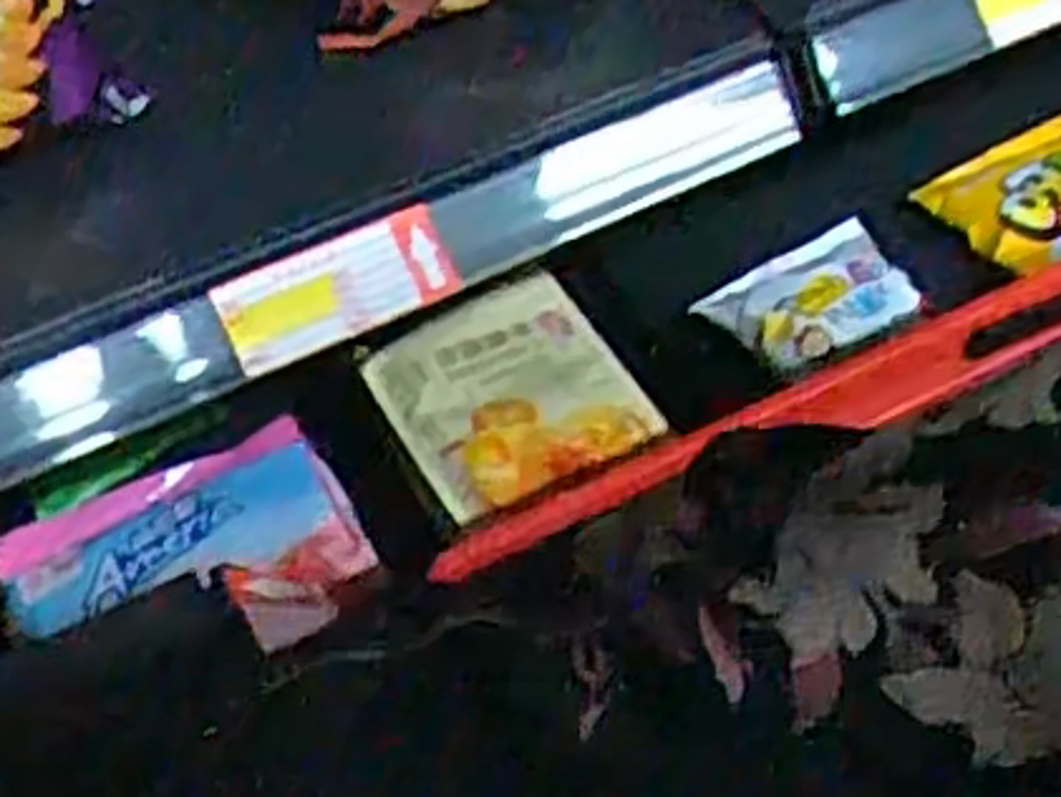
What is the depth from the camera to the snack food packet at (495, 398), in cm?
85.2
